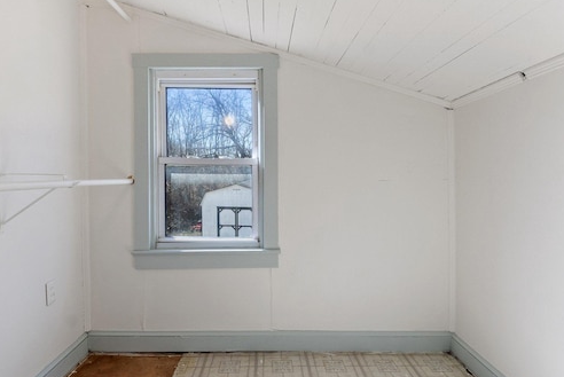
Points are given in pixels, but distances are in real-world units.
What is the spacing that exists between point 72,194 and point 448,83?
230 centimetres

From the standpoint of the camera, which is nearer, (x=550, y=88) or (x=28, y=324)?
(x=550, y=88)

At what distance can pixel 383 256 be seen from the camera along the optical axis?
2.20 metres

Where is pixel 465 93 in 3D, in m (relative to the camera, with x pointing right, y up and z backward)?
(1.07, 0.56, -1.91)

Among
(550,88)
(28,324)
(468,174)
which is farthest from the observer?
(468,174)

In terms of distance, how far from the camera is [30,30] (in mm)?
1646

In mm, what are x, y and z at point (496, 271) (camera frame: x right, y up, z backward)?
(1130, -430, -1764)

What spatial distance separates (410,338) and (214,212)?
1524 mm

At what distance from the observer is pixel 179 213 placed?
2288mm

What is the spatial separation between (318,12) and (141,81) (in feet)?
4.07

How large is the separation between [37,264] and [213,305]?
39.4 inches

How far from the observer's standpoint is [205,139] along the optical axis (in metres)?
2.27

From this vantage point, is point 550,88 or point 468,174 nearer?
point 550,88

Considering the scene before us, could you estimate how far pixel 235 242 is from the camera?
7.41 ft

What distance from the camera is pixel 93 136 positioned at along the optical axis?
215 centimetres

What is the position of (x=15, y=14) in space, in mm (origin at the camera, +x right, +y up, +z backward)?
(-1240, 813, -1538)

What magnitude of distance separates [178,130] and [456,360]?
2317 millimetres

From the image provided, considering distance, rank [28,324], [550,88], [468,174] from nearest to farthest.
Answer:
[550,88]
[28,324]
[468,174]

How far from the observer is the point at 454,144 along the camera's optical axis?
2138mm

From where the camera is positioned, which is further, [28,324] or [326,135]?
[326,135]

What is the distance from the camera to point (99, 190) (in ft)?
7.08

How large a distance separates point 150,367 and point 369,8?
2.26 metres

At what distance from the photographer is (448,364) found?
2.07m
